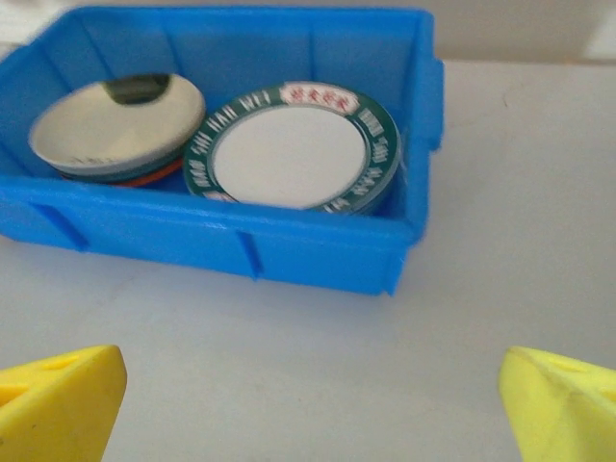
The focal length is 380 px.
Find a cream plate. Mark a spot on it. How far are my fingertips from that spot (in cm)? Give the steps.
Where the fingertips would meet: at (311, 366), depth ≈ 9.4 cm
Cream plate: at (116, 126), depth ≈ 37.0 cm
Ahead = object depth - fingertip depth = 37.0 - 9.4 = 27.6 cm
Right of the fingertips ≈ -18.7 cm
Down from the fingertips ≈ -13.6 cm
Distance = √(ahead² + right² + down²) = √(27.6² + (-18.7)² + (-13.6)²) = 36.0 cm
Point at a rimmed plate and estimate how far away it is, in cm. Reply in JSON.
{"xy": [290, 155], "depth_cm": 33.3}
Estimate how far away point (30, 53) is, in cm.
34.0
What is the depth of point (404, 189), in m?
0.224
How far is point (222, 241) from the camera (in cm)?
24.4
